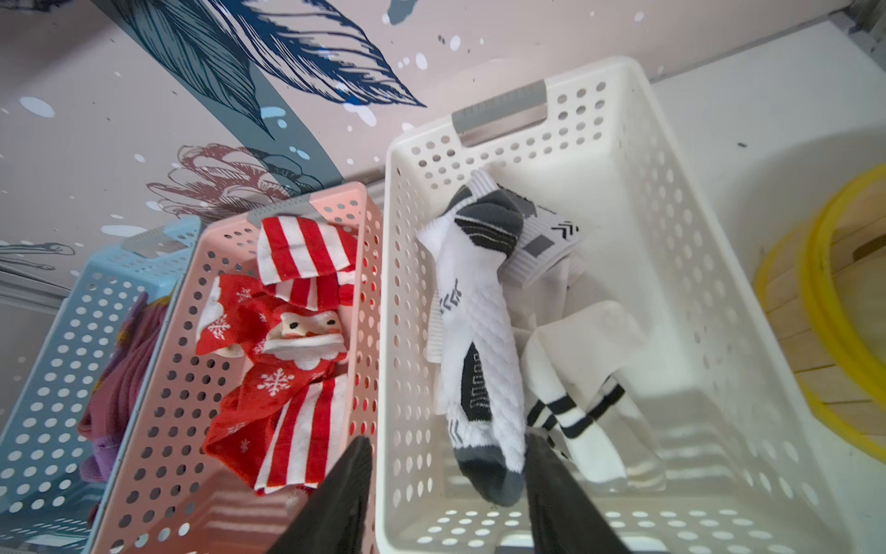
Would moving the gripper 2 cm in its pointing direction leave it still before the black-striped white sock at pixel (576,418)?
Yes
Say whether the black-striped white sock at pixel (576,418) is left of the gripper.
No
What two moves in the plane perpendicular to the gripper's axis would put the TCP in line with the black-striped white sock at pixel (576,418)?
Right by 6.9 cm, down by 4.9 cm
